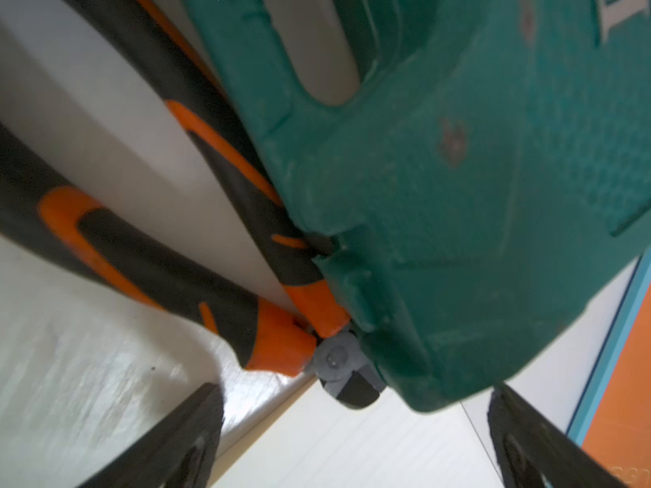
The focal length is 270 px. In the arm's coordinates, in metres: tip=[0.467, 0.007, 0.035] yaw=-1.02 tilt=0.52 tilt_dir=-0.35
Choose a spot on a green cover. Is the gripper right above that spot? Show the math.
Green cover: pixel (529, 139)
Spot straight below the gripper: (347, 383)
Offset right in the image ≈ 0.025 m
Offset up in the image ≈ 0.076 m
Image right, in the arm's axes = (cos(yaw), sin(yaw)) = (cos(-1.02), sin(-1.02)) = (0.523, -0.852)
Image up, in the arm's axes = (-sin(yaw), cos(yaw)) = (0.852, 0.523)
Move = offset right × image right + offset up × image up = 0.025 × (0.523, -0.852) + 0.076 × (0.852, 0.523) = (0.078, 0.018) m
Goal = tip + move = (0.467, 0.007) + (0.078, 0.018) = (0.545, 0.025) m
Distance to move = √(0.078² + 0.018²) = 0.080 m
Lined up (within 0.02 m)? 0.080 ≥ 0.02, so no
